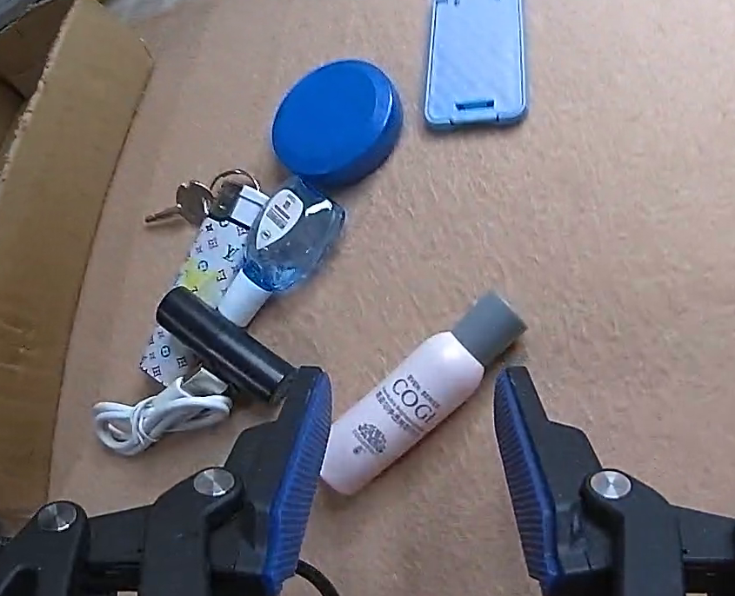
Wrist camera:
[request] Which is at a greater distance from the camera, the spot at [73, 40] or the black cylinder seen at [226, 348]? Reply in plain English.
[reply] The spot at [73, 40].
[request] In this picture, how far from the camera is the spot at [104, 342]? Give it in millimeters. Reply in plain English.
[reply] The depth is 223 mm.
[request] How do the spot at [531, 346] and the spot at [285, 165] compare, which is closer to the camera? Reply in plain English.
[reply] The spot at [531, 346] is closer.
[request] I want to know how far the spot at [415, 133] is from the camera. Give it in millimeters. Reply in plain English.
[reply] Around 183 mm.
